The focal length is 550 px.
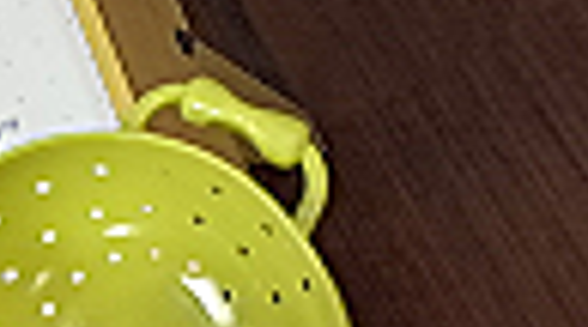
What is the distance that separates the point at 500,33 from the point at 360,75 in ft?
0.808

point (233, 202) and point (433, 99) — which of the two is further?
point (433, 99)

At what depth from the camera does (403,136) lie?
1005mm

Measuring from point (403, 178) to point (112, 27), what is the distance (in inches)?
30.76

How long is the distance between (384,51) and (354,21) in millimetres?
81

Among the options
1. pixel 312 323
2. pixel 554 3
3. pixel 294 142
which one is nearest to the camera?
pixel 312 323

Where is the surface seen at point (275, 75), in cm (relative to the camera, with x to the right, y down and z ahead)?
(-3.6, -17.2, 106.2)

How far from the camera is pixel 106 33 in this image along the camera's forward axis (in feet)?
0.922

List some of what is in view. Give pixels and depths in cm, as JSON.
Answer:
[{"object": "yellow-green perforated bowl", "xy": [93, 287], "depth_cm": 20.7}]

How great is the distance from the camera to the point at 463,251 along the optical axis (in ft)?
3.227

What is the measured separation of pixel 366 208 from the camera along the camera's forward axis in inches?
40.43

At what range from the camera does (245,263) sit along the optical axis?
0.203 meters

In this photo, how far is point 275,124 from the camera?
203 millimetres

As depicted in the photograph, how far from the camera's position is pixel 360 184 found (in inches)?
40.51

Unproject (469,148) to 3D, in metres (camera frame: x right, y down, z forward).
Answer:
(0.304, -0.028, 0.974)

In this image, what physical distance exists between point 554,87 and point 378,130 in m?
0.296

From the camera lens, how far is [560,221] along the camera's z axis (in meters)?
0.942

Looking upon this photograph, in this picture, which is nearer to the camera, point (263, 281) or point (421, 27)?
point (263, 281)
